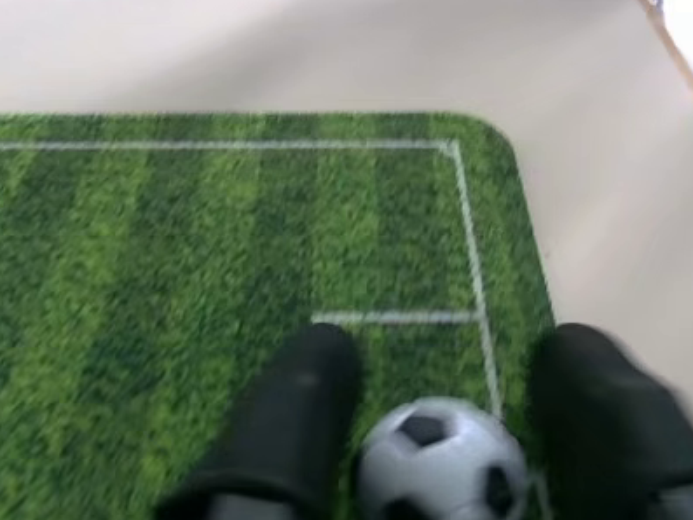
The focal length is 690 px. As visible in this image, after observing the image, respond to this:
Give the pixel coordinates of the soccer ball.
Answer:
(442, 485)

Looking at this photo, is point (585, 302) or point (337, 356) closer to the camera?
point (337, 356)

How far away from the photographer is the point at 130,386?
0.376 ft

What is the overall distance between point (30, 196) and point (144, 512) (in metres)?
0.078

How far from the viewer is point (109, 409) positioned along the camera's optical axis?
4.40 inches

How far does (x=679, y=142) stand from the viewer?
0.167m

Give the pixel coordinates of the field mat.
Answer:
[100,355]

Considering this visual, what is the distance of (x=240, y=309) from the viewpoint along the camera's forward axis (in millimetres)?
125

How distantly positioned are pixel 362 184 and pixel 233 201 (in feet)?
0.089

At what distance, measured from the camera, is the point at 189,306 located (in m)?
0.126

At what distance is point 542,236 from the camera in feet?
0.458

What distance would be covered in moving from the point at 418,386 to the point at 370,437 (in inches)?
1.06

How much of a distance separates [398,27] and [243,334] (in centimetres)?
12.9

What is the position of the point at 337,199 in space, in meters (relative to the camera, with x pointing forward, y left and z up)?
(0.146, 0.002, 0.012)

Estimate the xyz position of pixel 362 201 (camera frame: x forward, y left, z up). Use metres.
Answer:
(0.145, -0.003, 0.012)

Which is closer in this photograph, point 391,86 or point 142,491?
point 142,491

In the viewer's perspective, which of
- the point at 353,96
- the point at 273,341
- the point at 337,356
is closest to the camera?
the point at 337,356

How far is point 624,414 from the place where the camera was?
6.9 centimetres

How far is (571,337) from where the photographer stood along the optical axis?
8.7cm
